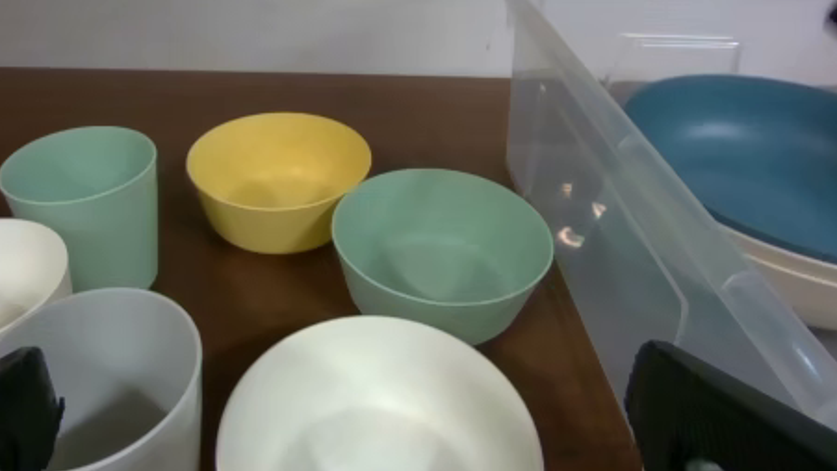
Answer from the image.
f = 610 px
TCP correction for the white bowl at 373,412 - 0.01 m right, 0.15 m down
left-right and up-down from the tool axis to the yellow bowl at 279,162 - 0.05 m left, 0.12 m down
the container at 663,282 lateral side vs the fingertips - right
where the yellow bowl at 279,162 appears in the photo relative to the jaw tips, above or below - above
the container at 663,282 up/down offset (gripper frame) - 0.07 m down
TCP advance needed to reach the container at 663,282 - 0.12 m
